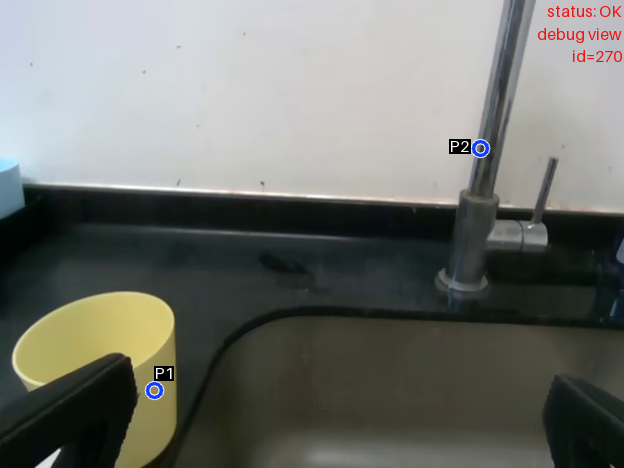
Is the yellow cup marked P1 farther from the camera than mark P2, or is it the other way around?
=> mark P2
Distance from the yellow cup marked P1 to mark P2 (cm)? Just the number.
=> 31.8
